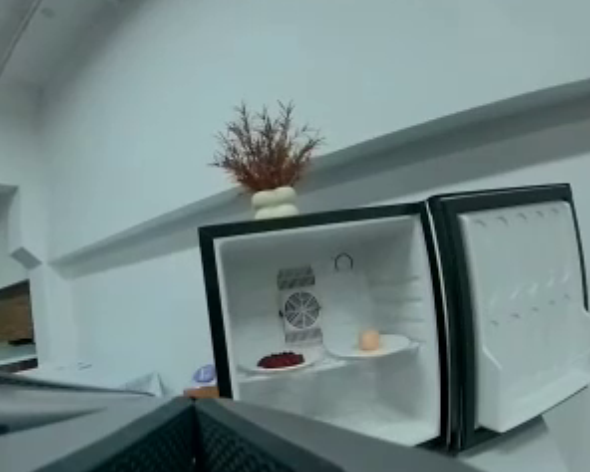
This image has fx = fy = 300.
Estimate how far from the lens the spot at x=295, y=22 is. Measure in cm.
98.1 centimeters.
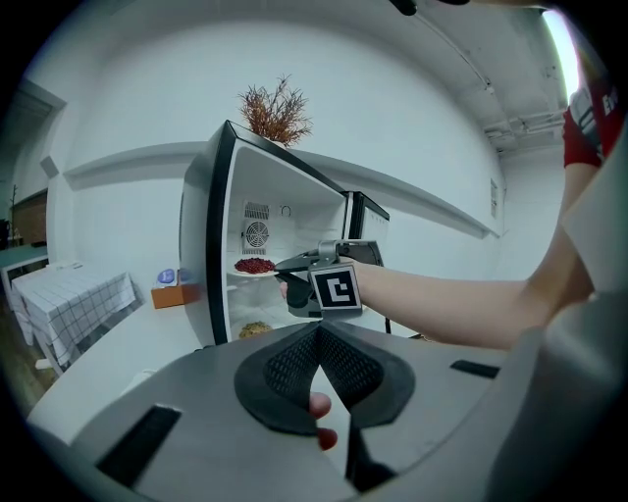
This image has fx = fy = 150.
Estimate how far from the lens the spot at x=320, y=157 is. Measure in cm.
70.8 centimeters.
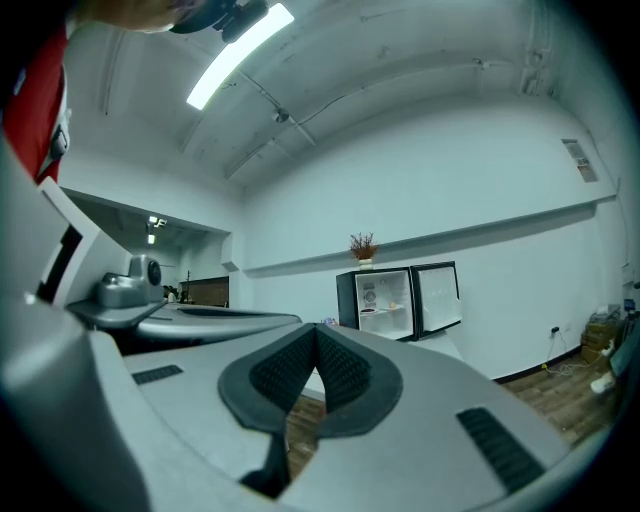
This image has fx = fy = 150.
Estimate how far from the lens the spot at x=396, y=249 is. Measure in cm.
134.2 centimeters.
